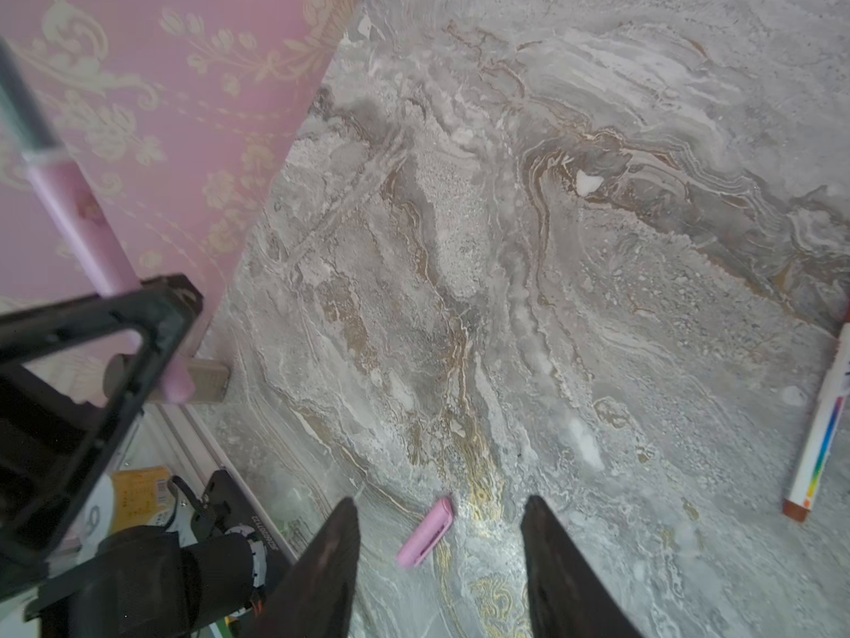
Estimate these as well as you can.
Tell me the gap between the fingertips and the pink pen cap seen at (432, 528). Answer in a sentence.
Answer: It measures 21.3 centimetres.
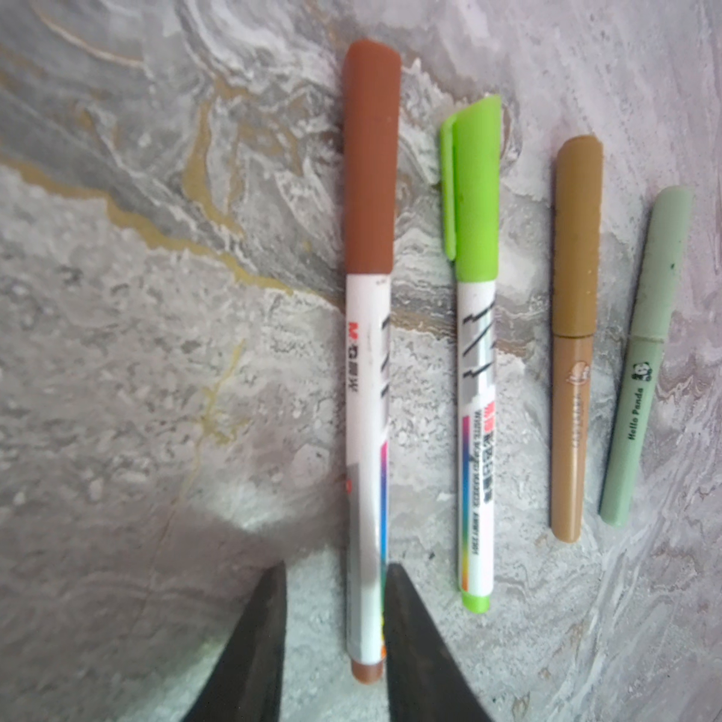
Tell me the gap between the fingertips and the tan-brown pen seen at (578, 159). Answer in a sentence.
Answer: It measures 13.3 centimetres.
